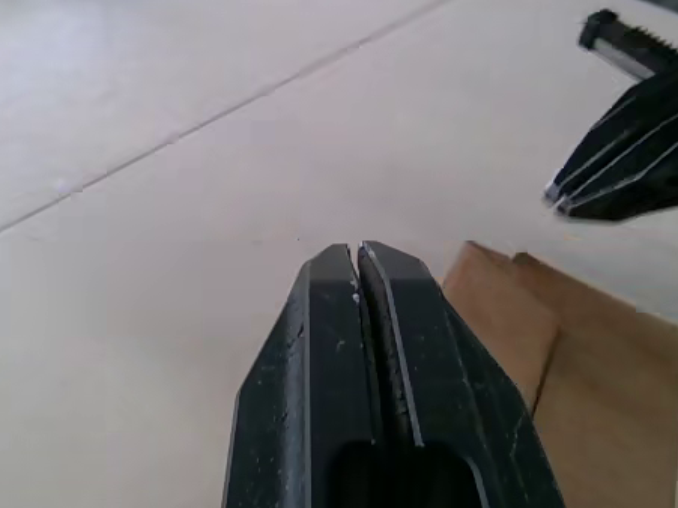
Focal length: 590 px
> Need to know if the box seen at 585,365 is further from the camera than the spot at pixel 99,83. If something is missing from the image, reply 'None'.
no
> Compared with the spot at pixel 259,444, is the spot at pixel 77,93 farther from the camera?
yes
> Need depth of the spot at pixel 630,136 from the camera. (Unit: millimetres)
about 152 mm
